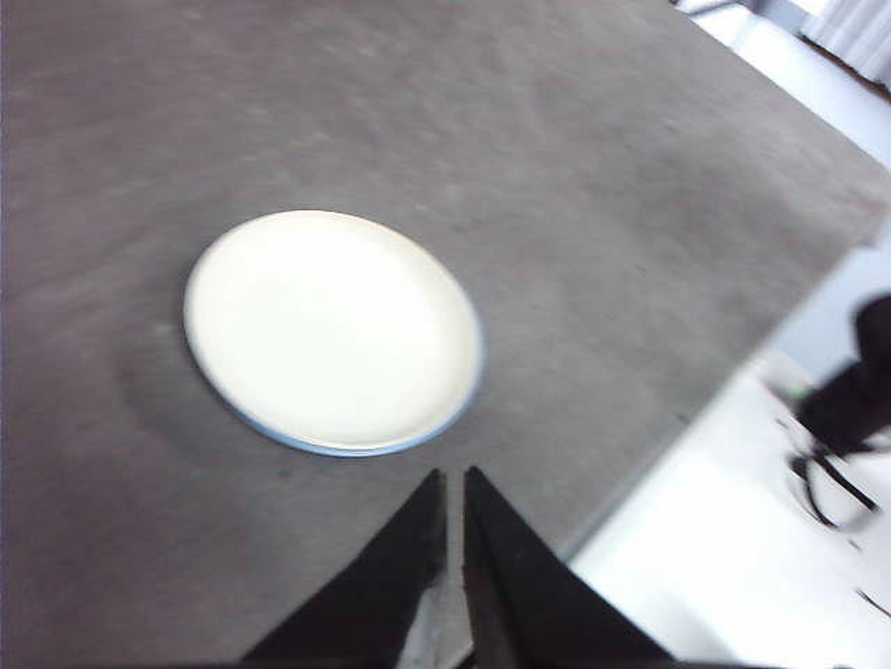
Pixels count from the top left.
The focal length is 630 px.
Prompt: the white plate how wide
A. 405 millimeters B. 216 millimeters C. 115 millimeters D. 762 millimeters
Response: B. 216 millimeters

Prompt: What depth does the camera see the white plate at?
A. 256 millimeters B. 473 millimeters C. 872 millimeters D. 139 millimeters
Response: B. 473 millimeters

